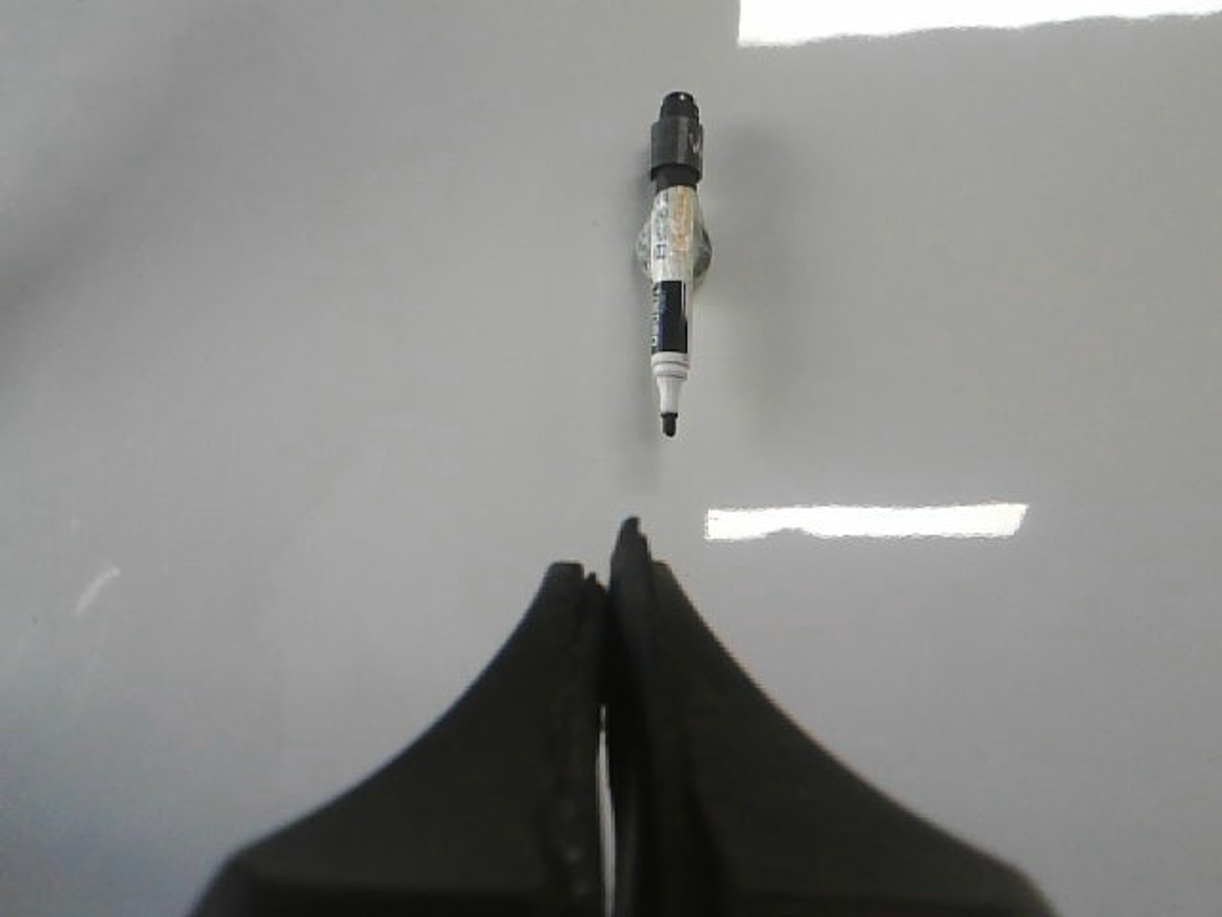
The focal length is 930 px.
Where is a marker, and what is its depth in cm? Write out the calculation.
Pixel: (680, 253)
Edge pixels: (677, 92), (677, 425)
Size in pixels = 425 − 92 = 333 px
True size ≈ 13.0 cm
Distance from the camera = focal length × true size ÷ size in pixels = 930 × 13.0 ÷ 333 = 36.3 cm
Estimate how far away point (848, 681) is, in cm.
34.5
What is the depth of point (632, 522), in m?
0.340
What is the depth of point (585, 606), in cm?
11.1
